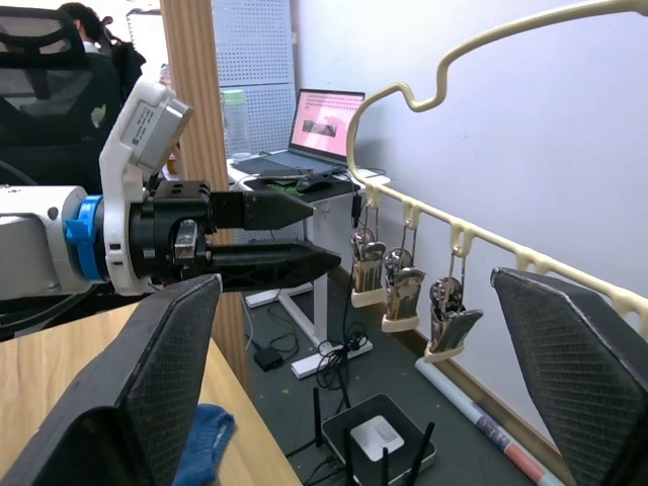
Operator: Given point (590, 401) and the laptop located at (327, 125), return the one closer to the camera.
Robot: Checking point (590, 401) against the laptop located at (327, 125), the one with less depth is point (590, 401).
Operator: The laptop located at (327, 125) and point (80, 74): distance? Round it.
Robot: The segment joining the laptop located at (327, 125) and point (80, 74) has a length of 72cm.
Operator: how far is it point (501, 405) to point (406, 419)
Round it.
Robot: Measured in 3D, the distance from point (501, 405) to point (406, 419) is 27cm.
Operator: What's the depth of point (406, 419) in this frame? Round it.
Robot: The depth of point (406, 419) is 105cm.
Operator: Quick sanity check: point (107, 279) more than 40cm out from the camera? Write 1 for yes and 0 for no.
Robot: 0
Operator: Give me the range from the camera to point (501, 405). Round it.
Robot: The camera sees point (501, 405) at a depth of 107cm.
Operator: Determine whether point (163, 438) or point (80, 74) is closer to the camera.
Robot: The nearer to the camera, of point (163, 438) and point (80, 74), is point (163, 438).
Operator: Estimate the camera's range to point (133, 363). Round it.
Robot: In this image, the depth of point (133, 363) is roughly 6cm.
